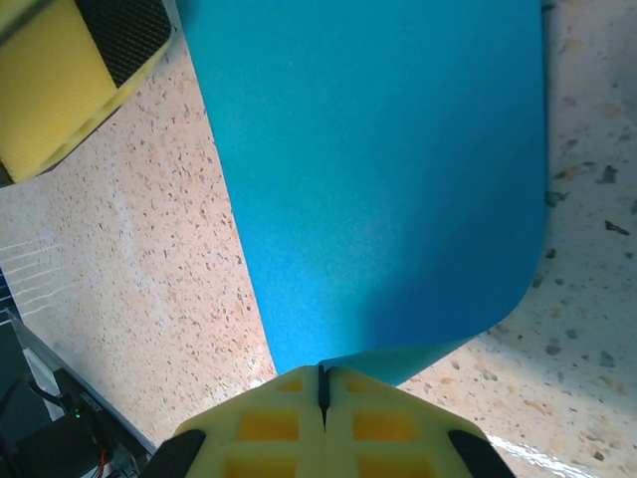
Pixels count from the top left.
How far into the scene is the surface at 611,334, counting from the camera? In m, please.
0.078
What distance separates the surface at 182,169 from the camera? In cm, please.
15.8
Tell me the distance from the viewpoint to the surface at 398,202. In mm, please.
98
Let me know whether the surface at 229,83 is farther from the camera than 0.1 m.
Yes.
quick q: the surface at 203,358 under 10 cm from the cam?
No.
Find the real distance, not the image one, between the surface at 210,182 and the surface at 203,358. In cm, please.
10.2
